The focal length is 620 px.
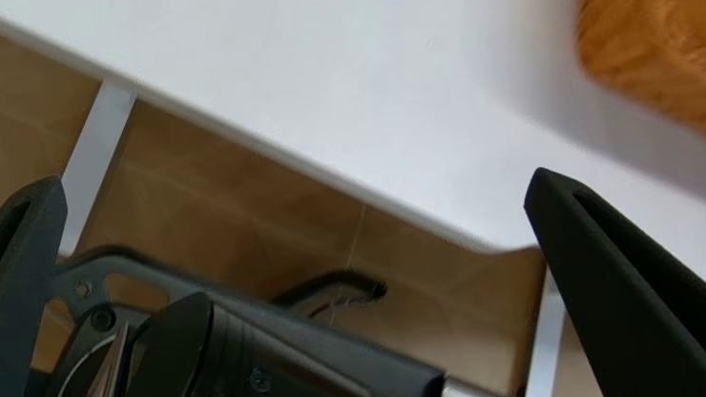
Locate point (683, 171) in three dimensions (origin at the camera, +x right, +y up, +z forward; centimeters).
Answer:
(24.8, 2.0, 51.1)

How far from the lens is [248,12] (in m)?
0.36

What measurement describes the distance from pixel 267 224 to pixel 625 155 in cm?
71.9

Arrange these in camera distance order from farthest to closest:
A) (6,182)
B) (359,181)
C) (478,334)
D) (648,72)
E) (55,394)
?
(478,334), (6,182), (648,72), (359,181), (55,394)

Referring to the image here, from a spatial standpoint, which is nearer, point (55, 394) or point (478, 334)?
point (55, 394)

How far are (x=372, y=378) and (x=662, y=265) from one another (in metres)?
0.28

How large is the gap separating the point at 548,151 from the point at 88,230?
759mm

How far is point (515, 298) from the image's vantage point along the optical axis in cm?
133.3

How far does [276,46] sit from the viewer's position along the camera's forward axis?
1.197 ft

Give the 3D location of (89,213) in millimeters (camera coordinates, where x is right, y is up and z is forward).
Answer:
(-429, -24, 952)

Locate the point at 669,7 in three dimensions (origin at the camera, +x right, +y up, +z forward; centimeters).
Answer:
(18.6, 11.4, 40.3)

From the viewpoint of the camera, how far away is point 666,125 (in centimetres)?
51.3

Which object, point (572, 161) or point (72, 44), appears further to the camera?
point (572, 161)

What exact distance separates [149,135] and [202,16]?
74.0cm

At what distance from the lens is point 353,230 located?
1.19 metres

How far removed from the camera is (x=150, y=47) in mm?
326

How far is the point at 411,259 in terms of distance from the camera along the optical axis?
123.3 centimetres

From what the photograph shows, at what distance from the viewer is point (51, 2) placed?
1.004ft

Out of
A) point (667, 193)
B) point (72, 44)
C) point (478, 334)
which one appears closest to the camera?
point (72, 44)

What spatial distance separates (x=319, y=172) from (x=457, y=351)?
95.5 centimetres

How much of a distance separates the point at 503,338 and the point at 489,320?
47 millimetres

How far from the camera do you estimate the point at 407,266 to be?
122.7 cm

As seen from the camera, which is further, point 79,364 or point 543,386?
point 543,386
